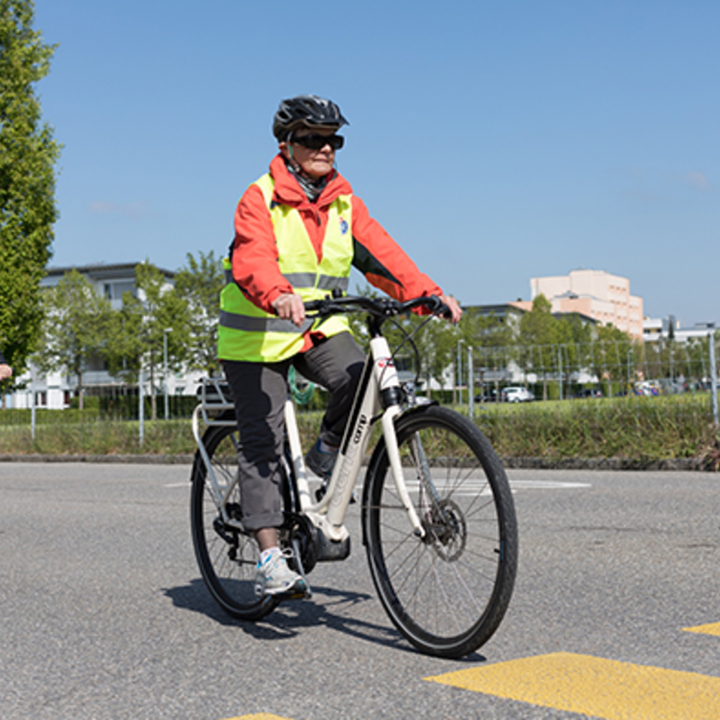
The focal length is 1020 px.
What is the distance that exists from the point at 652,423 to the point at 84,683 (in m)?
11.3

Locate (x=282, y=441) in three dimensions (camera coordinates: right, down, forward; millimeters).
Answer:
(-318, 333, 4160)

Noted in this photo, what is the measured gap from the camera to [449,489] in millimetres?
3561

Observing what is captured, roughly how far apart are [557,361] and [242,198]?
12.3m

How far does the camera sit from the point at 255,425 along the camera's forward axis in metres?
4.09

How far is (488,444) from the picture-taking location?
3434 mm

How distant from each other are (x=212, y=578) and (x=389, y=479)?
1.35 m

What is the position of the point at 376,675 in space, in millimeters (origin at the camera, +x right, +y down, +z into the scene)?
(54, 1032, 3320)

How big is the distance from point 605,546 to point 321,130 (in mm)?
3314

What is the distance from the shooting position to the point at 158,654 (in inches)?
148

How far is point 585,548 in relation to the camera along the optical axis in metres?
6.04

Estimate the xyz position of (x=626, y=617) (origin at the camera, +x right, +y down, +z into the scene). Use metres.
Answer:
(1.07, 1.04, 4.09)

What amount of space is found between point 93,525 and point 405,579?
4.71 metres

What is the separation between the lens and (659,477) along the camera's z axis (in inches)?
446

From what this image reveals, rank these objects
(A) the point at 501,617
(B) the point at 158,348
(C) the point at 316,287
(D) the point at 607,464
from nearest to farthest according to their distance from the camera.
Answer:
(A) the point at 501,617
(C) the point at 316,287
(D) the point at 607,464
(B) the point at 158,348

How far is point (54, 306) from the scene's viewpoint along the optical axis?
60.1 metres

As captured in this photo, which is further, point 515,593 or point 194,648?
point 515,593

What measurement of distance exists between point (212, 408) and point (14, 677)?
1482 mm

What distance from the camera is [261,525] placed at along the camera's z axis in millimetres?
4031

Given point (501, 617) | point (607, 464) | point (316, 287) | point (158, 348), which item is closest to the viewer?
point (501, 617)

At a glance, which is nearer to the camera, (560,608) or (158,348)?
(560,608)

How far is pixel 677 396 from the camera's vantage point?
44.0ft

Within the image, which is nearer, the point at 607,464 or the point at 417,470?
the point at 417,470
